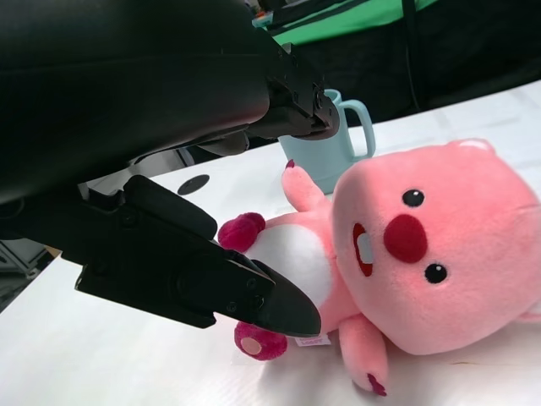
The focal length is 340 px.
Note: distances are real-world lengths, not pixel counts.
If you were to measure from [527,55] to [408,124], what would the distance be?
0.312m

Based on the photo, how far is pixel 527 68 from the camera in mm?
568

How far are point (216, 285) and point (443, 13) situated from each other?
0.641m

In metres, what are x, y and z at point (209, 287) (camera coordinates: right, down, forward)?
(-0.019, 0.024, 0.095)

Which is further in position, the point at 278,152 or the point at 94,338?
the point at 278,152

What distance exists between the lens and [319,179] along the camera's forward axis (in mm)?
358

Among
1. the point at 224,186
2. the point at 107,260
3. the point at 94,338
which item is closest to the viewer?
the point at 107,260

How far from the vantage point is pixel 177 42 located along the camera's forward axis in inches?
2.56

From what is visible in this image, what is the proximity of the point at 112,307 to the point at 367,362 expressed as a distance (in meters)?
0.286

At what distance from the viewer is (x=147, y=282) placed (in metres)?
0.085

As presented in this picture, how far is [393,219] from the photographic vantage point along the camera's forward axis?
154 millimetres

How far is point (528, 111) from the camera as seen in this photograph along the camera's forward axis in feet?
1.207

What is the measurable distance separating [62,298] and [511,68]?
2.534 feet

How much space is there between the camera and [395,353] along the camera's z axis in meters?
0.206

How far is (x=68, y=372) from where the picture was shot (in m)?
0.297

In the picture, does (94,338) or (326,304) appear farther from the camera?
(94,338)

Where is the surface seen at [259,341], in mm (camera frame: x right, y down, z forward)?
(-9, 79, 190)

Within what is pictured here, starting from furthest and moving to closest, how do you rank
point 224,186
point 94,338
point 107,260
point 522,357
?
point 224,186
point 94,338
point 522,357
point 107,260

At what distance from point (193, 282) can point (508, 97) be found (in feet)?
1.537

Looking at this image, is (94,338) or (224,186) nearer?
(94,338)

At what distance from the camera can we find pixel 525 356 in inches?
7.05

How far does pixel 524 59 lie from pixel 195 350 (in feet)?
2.222

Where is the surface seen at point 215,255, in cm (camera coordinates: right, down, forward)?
(-1.7, 1.5, 9.7)
